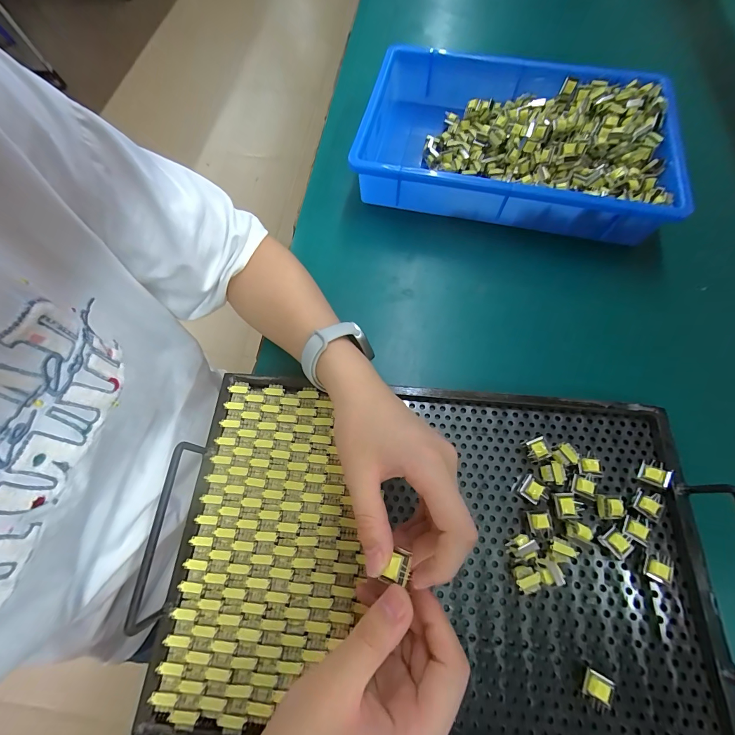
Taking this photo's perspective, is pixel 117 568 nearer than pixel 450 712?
No

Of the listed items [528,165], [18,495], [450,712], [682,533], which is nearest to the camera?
[450,712]

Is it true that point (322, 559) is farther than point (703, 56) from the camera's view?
No

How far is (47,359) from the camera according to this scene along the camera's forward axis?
208 millimetres

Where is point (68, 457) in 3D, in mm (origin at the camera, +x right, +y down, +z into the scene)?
(-215, 65, 236)

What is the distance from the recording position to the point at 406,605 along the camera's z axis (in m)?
0.176

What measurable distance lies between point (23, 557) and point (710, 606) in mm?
493

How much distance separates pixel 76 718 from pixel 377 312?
1.216 metres

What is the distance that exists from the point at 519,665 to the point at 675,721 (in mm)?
110

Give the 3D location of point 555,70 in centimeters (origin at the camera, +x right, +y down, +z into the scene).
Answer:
(24.1, -38.0, 41.9)

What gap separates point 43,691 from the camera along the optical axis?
80.3cm

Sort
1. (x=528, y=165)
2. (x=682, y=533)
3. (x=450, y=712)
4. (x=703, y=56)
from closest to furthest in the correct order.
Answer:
(x=450, y=712) → (x=682, y=533) → (x=528, y=165) → (x=703, y=56)

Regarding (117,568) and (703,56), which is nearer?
(117,568)

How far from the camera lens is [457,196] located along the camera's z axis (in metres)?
0.374

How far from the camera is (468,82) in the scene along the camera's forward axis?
0.473m

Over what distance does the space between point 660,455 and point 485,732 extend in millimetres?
267

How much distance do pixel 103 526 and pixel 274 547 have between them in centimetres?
18.4

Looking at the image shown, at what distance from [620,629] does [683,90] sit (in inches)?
49.49

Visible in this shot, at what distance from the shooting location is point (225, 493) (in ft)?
0.934

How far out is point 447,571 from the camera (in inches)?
6.72

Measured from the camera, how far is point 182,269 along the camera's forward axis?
0.877 feet

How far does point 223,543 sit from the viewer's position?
0.888ft

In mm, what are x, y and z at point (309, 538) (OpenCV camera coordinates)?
(-48, 142, 272)
